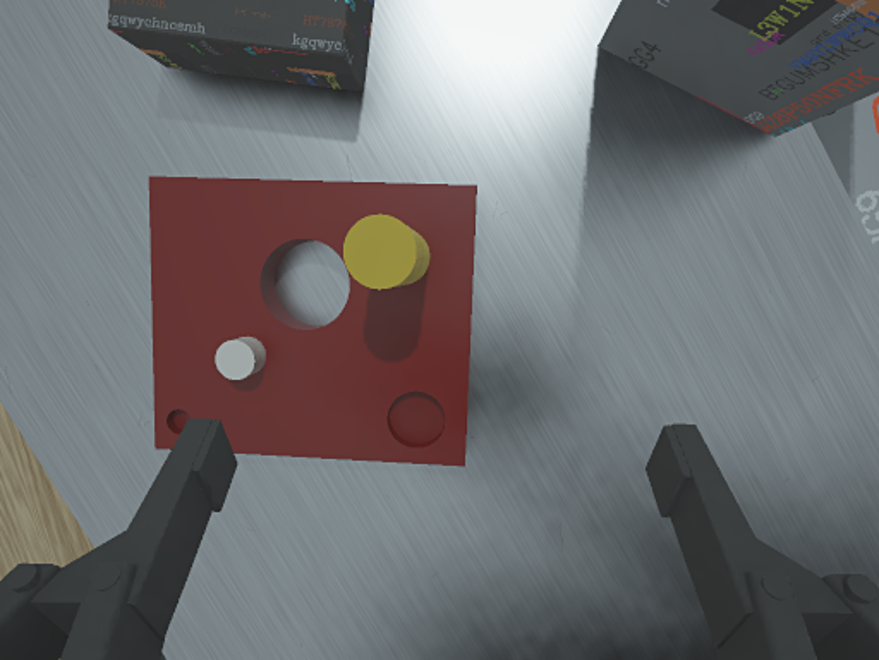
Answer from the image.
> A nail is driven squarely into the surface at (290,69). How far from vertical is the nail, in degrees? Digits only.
90
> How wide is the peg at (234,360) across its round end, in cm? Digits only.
1.8
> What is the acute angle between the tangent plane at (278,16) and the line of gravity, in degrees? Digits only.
90
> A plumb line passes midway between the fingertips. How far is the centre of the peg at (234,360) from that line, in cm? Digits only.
10.0
